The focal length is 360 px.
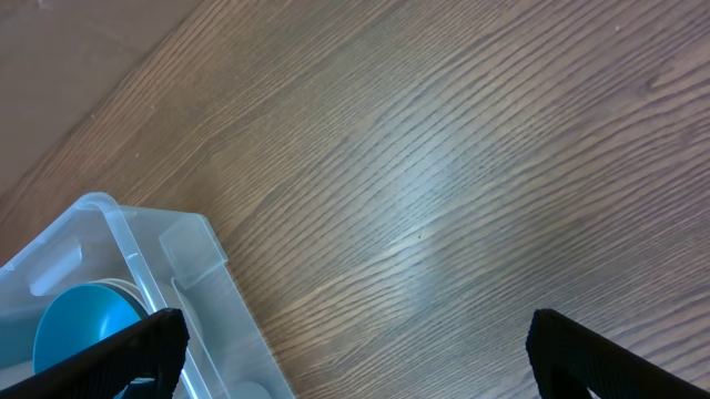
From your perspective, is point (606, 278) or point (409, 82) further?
point (409, 82)

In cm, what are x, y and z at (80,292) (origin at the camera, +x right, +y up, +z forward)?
(-28.4, -9.9, 37.3)

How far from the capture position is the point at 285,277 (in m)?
0.404

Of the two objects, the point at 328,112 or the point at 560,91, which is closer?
the point at 560,91

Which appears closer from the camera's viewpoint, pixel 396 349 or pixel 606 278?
pixel 606 278

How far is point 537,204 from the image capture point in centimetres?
32.7

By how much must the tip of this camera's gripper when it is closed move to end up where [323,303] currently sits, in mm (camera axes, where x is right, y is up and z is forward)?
(-31, -79, 295)

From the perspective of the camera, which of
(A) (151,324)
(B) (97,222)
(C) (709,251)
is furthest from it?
(B) (97,222)

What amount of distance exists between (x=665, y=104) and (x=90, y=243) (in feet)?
1.804

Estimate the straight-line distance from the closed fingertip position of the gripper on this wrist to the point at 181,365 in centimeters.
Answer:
4.7

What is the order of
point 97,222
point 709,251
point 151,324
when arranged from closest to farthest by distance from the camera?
point 151,324, point 709,251, point 97,222

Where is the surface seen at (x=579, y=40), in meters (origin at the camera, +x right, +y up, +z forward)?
(0.204, 0.141, 0.319)

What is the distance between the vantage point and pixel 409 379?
36.0 cm

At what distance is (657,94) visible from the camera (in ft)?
0.986

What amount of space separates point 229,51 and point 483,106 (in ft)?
0.985

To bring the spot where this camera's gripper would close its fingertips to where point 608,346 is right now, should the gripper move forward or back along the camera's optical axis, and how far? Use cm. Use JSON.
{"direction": "back", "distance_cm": 2.6}

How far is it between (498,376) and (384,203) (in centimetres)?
19.6

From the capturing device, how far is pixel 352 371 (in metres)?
0.378

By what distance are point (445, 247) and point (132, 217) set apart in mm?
295

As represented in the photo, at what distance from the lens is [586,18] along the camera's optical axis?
0.318m

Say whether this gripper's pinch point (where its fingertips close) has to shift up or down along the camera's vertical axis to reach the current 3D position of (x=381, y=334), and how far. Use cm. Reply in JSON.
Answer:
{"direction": "down", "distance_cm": 10.5}

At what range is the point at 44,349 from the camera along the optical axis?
15.18 inches

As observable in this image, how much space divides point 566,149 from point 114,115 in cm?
54.5

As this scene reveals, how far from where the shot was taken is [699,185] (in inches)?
11.46

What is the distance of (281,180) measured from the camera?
0.407 metres

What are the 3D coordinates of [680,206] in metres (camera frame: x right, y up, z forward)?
(0.272, -0.007, 0.295)

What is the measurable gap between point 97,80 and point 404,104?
40.8cm
